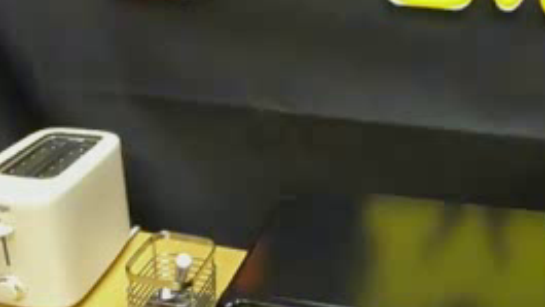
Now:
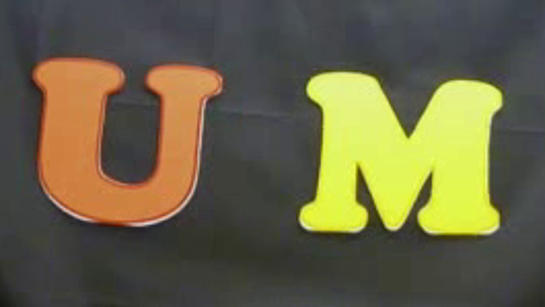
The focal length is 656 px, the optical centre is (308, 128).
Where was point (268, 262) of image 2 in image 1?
[344, 44]
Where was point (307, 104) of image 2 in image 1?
out of view
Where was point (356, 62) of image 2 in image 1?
out of view
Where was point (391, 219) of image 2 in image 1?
out of view
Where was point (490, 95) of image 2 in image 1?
out of view
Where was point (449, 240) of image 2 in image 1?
out of view
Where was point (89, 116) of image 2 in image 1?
out of view
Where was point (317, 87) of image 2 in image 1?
out of view
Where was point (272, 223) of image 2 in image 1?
out of view
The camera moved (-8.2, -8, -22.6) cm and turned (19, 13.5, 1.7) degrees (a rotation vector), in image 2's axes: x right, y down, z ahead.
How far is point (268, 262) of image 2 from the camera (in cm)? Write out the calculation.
In image 1: (344, 44)
Lens distortion: too large to triangulate
Estimated depth ≈ 99.2 cm
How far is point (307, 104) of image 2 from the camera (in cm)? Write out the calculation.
In image 1: out of view, so can't triangulate
Estimated depth ≈ 103.3 cm
